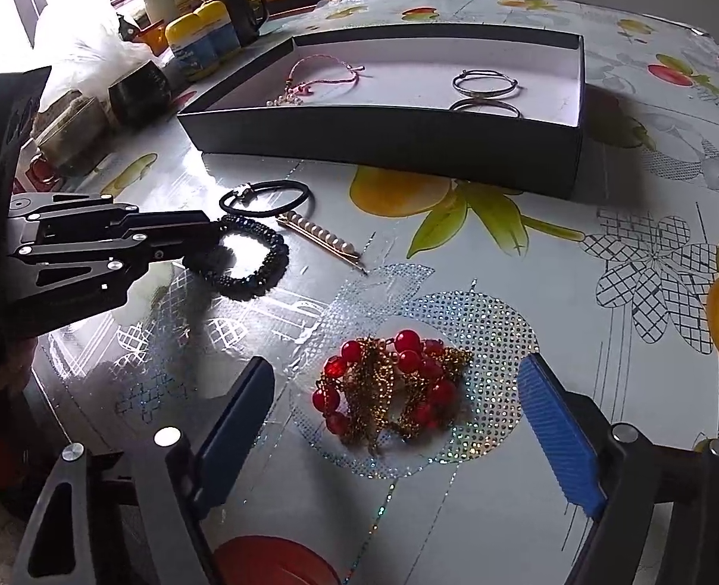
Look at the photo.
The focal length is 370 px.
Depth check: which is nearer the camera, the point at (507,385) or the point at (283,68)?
point at (507,385)

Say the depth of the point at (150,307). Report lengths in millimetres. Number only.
185

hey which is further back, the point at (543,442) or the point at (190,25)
point at (190,25)

